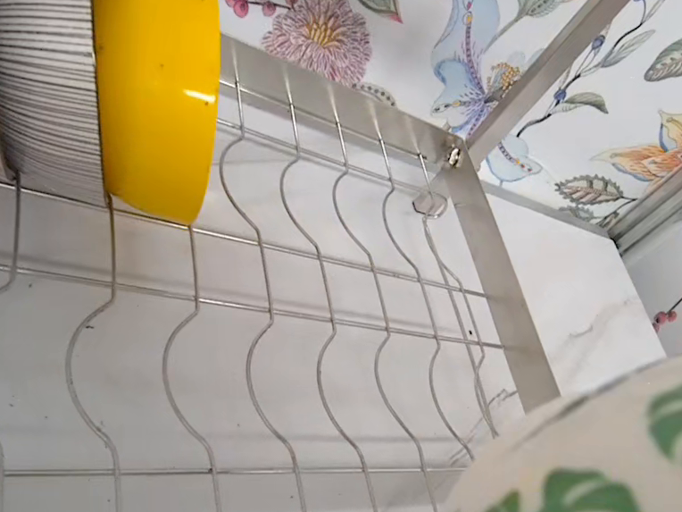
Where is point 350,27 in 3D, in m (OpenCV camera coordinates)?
(0.011, -0.167, 0.513)

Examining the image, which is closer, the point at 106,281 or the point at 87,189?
the point at 87,189

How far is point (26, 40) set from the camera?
0.769 ft

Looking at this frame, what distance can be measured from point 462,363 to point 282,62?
0.23 meters

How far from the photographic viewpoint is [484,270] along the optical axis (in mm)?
419

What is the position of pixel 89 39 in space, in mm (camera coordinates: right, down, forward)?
(-88, -70, 236)

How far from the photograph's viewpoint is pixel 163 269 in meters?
0.34

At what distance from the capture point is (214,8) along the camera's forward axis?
10.51 inches

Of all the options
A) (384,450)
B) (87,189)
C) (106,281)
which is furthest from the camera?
(384,450)

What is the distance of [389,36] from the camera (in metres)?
0.53

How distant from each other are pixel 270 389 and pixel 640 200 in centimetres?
59.2

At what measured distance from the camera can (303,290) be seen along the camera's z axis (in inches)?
14.97

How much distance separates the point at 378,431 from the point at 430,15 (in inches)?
13.14

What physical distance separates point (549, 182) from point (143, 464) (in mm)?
556

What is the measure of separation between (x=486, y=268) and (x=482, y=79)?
23.0 centimetres

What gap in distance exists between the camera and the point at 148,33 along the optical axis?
0.25 metres

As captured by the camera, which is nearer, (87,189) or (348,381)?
(87,189)

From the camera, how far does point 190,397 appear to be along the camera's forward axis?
302 mm

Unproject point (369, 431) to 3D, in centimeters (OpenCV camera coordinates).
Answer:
(1.7, 9.7, 34.2)

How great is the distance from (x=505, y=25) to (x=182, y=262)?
0.36m

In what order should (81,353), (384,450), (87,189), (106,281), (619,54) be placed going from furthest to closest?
(619,54)
(384,450)
(106,281)
(81,353)
(87,189)

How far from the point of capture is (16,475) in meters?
0.24
